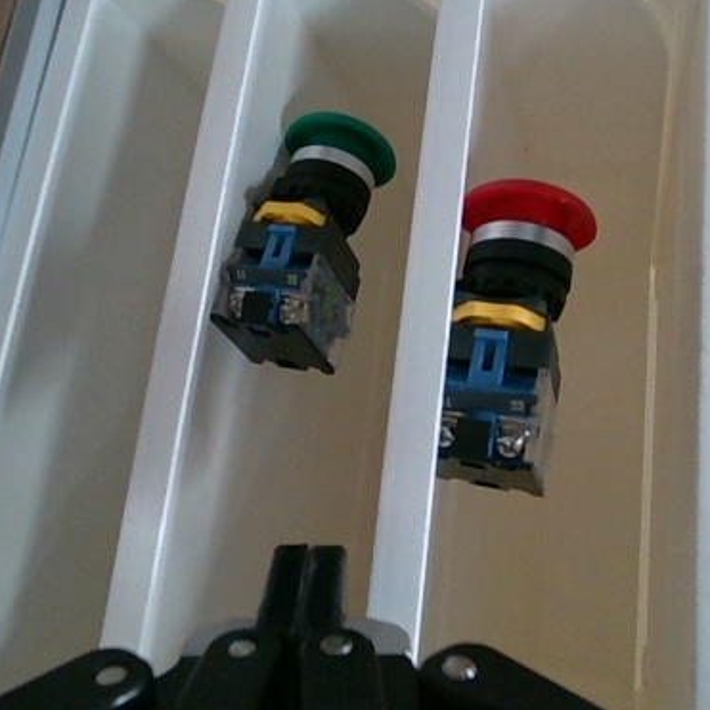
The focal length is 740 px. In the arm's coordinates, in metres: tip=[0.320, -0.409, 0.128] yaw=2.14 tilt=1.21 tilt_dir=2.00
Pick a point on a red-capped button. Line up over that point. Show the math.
Red-capped button: at (506, 199)
Going straight down, the gripper lands at: (309, 589)
Error right in the image ≈ 0.062 m
Error up in the image ≈ 0.080 m
Image right, in the arm's axes = (cos(yaw), sin(yaw)) = (cos(2.14), sin(2.14)) = (-0.539, 0.842)
Image up, in the arm's axes = (-sin(yaw), cos(yaw)) = (-0.842, -0.539)
Move = error right × image right + error up × image up = 0.062 × (-0.539, 0.842) + 0.080 × (-0.842, -0.539) = (-0.101, 0.009) m
New position = tip + move = (0.320, -0.409) + (-0.101, 0.009) = (0.219, -0.400) m
Distance to move = √((-0.101)² + 0.009²) = 0.101 m
Lined up to begin with (within 0.02 m)? 0.101 ≥ 0.02, so no
